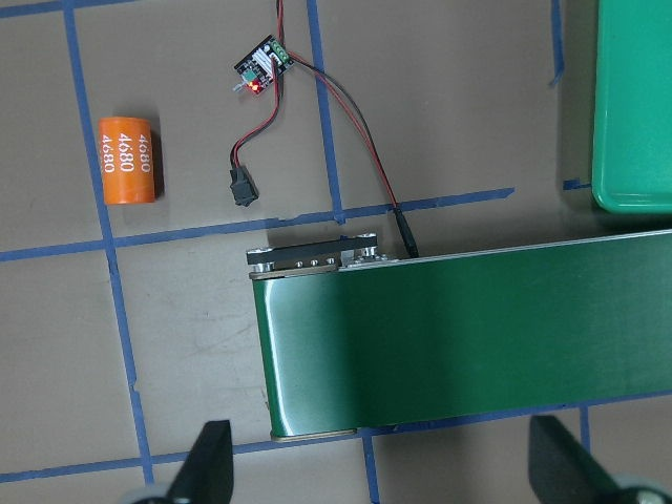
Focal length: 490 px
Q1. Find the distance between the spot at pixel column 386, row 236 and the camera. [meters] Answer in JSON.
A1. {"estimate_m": 0.512}

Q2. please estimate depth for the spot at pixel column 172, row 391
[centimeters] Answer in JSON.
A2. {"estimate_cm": 52.4}

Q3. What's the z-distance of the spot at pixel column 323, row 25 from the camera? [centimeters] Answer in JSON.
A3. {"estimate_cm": 48.9}

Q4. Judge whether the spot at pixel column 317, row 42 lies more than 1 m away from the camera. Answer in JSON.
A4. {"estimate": false}

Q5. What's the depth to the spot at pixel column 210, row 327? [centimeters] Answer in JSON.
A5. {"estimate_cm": 51.8}

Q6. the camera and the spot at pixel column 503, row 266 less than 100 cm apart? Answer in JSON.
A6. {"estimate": true}

